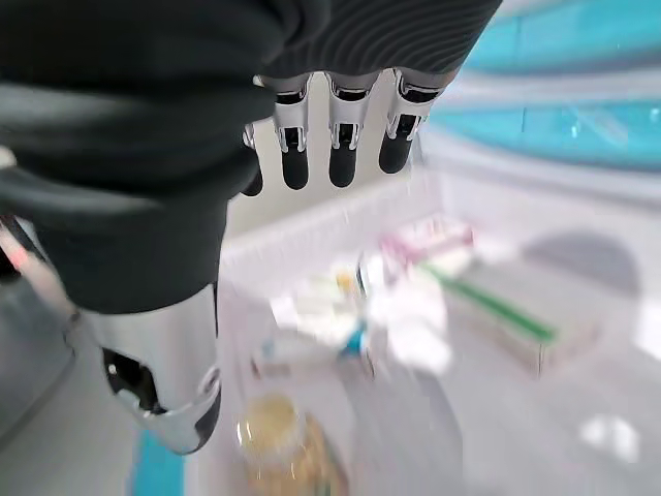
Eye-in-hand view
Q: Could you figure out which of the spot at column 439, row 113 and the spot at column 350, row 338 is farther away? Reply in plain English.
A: The spot at column 439, row 113 is farther.
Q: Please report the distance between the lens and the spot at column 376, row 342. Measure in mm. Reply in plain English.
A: The spot at column 376, row 342 sits about 301 millimeters away.
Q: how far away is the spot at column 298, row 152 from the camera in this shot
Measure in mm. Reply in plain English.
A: It's about 151 millimeters away.
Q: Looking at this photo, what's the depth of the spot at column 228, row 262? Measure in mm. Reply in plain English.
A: Its depth is about 409 millimeters.
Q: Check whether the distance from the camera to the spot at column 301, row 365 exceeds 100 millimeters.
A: Yes
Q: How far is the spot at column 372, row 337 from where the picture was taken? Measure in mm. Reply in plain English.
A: Approximately 305 millimeters.
